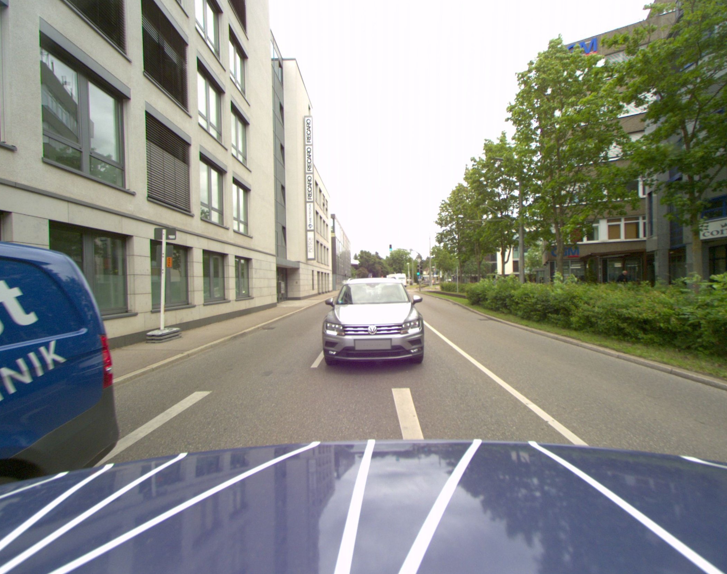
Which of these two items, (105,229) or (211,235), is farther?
(211,235)

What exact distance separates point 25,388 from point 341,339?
145 inches

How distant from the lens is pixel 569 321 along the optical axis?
8695 millimetres

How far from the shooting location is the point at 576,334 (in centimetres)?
842

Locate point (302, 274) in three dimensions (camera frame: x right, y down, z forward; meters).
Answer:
(-5.24, -1.05, 27.34)

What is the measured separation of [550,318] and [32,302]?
1158 cm

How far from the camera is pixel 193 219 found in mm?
10999

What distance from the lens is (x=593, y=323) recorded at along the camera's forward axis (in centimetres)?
784

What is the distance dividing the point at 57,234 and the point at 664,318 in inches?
466

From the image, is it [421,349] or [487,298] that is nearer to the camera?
[421,349]

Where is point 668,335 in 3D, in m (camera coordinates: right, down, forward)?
(5.83, 0.93, 5.82)

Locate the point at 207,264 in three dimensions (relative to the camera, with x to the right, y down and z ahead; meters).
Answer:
(-5.97, -0.85, 12.29)

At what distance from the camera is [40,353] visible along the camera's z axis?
1.95 meters

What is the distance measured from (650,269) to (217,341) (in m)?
31.1

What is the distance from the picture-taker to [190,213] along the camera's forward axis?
10.9 meters

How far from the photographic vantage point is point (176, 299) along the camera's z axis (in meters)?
10.3

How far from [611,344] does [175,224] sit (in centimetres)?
1244

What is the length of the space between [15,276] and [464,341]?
27.4ft

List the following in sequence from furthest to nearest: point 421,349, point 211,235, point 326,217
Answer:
point 326,217 → point 211,235 → point 421,349

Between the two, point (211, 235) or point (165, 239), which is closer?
point (165, 239)

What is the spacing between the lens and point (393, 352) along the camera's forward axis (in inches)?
198

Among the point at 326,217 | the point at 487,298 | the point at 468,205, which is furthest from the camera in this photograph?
the point at 326,217

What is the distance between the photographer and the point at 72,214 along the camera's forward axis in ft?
21.6
